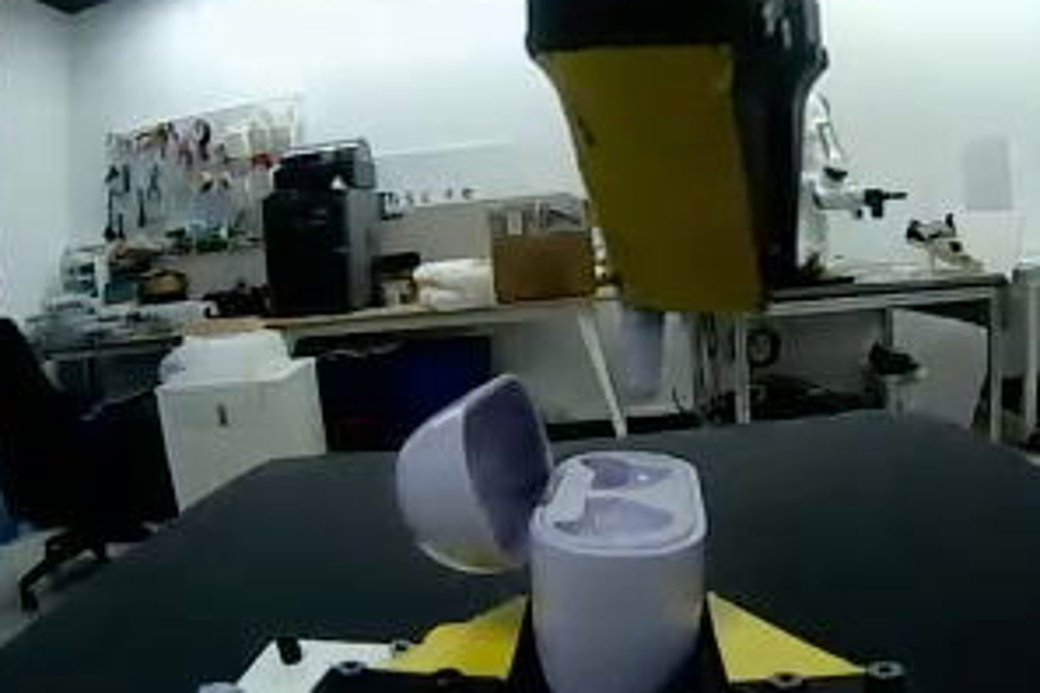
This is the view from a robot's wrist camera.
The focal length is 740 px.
The breadth of the lid is about 23 millimeters.
The estimated depth of the earbud case from the camera is 97 millimeters.
The direct distance between the earbud case @ column 621, row 558 and the lid @ column 460, row 474 works out to 25 millimeters.
